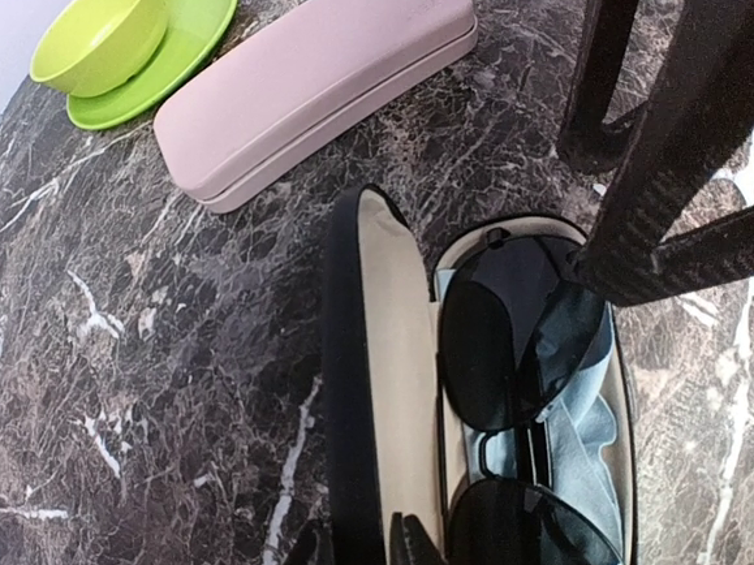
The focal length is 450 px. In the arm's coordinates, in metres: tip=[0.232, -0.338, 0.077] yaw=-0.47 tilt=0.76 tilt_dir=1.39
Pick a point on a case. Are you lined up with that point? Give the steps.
Case: pixel (321, 68)
Going straight down, the gripper lands at: (408, 495)
Gap right in the image ≈ -0.024 m
Gap up in the image ≈ 0.173 m
Image right, in the arm's axes = (cos(yaw), sin(yaw)) = (cos(-0.47), sin(-0.47)) = (0.892, -0.453)
Image up, in the arm's axes = (-sin(yaw), cos(yaw)) = (0.453, 0.892)
Move = gap right · image right + gap up · image up = -0.024 · (0.892, -0.453) + 0.173 · (0.453, 0.892) = (0.057, 0.165) m
New position = tip + move = (0.232, -0.338) + (0.057, 0.165) = (0.289, -0.173) m
Distance to move = √(0.057² + 0.165²) = 0.175 m
Lined up (within 0.02 m)? 0.175 ≥ 0.02, so no
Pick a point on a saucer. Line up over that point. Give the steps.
Saucer: pixel (202, 8)
Going straight down, the gripper lands at: (408, 495)
Gap right in the image ≈ -0.123 m
Gap up in the image ≈ 0.295 m
Image right, in the arm's axes = (cos(yaw), sin(yaw)) = (cos(-0.47), sin(-0.47)) = (0.892, -0.453)
Image up, in the arm's axes = (-sin(yaw), cos(yaw)) = (0.453, 0.892)
Move = gap right · image right + gap up · image up = -0.123 · (0.892, -0.453) + 0.295 · (0.453, 0.892) = (0.024, 0.319) m
New position = tip + move = (0.232, -0.338) + (0.024, 0.319) = (0.256, -0.019) m
Distance to move = √(0.024² + 0.319²) = 0.320 m
Lined up before moving (within 0.02 m)? 0.320 ≥ 0.02, so no
